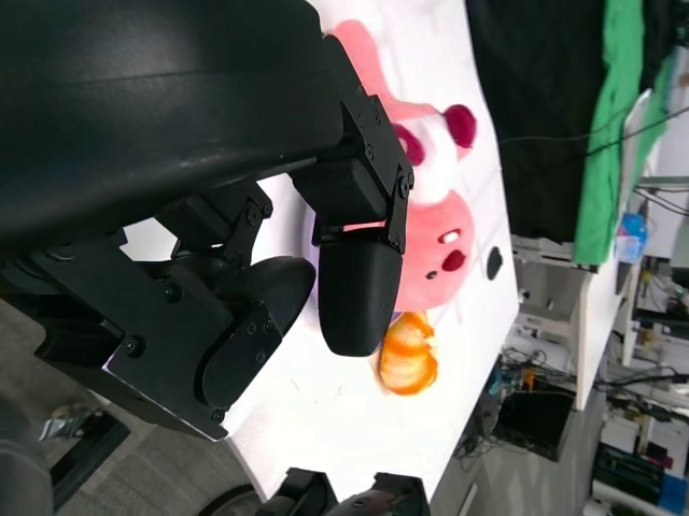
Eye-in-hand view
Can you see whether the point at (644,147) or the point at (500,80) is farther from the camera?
The point at (644,147).
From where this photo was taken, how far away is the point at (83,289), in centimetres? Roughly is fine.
7 cm.
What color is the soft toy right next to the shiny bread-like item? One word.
Pink
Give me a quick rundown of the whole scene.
A black robot gripper reaches in from the left over a white table holding a pink plush toy and a shiny orange-brown item that looks like bread. Part of another black gripper shows at the bottom edge. The background is a cluttered room with black and green cloth, cables and shelves.
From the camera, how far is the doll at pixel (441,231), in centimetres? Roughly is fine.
35 cm.
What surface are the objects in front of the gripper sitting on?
They're on a white tabletop.
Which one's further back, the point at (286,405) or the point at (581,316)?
The point at (581,316).
